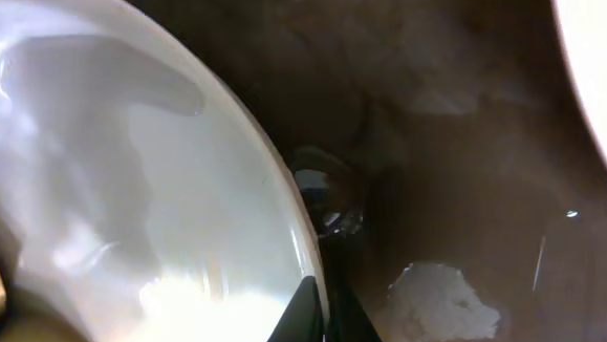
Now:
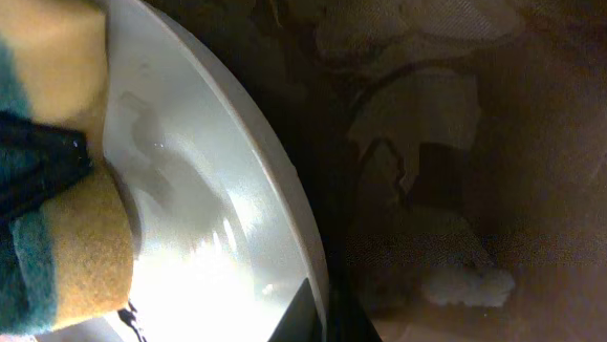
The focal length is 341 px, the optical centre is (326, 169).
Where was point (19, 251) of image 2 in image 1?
out of view
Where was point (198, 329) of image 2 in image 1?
out of view
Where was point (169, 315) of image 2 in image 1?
out of view
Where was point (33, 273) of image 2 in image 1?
out of view
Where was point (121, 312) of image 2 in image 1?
out of view
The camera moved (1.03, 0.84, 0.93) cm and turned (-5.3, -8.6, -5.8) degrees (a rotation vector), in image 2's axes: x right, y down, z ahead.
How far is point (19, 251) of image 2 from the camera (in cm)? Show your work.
Same point in image 1: out of view, so can't triangulate
Depth ≈ 10.9 cm
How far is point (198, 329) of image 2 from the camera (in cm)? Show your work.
Same point in image 1: out of view, so can't triangulate
Depth ≈ 13.6 cm
